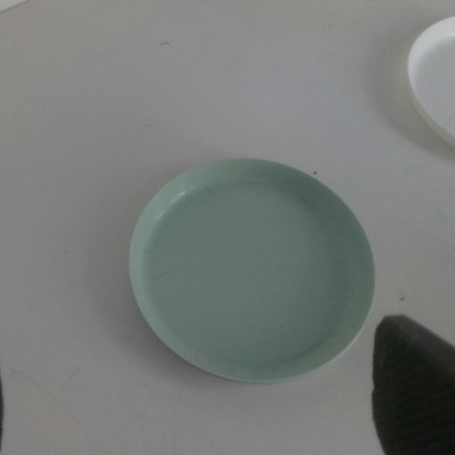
(1) Relative to where the hand is now, is the mint green bowl seen at 252,266 left or right?
Solution: Right.
(2) How far is the mint green bowl seen at 252,266 from me, looking through this camera?
Solution: 0.508 metres.
